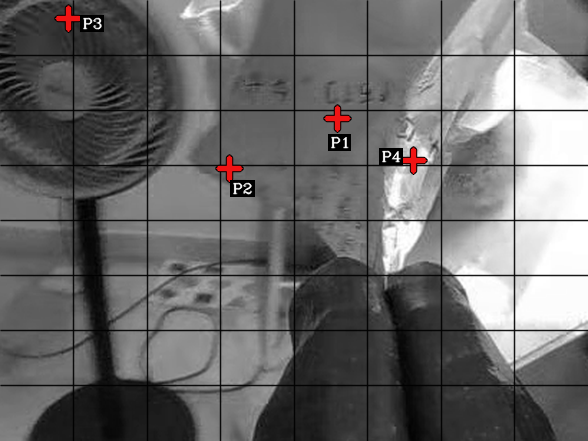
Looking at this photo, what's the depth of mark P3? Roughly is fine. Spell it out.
Seventy centimetres

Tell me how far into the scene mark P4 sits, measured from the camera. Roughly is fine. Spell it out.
Eleven centimetres

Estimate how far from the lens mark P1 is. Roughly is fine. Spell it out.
Thirteen centimetres

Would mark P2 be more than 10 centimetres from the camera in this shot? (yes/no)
Yes

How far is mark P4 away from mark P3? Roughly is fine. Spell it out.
Sixty-eight centimetres

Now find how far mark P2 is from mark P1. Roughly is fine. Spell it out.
Three centimetres

